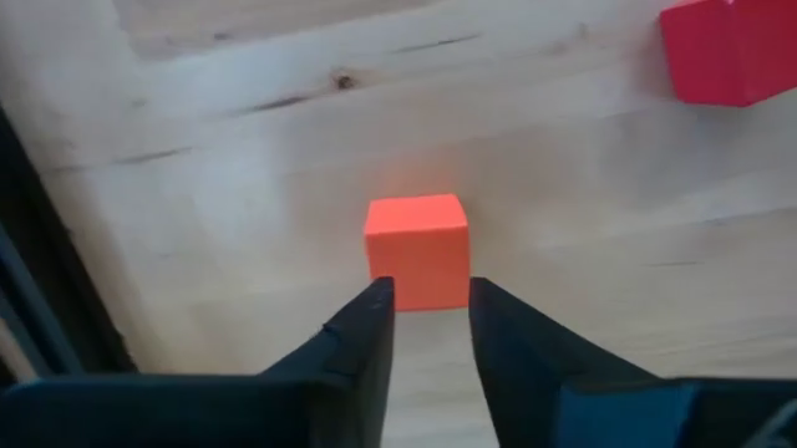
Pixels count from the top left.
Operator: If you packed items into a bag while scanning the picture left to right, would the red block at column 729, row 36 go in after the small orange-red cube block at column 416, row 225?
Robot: Yes
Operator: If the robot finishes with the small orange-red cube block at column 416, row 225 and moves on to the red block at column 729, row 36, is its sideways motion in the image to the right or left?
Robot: Right
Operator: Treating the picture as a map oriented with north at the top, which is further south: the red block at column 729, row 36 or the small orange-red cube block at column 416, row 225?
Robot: The small orange-red cube block
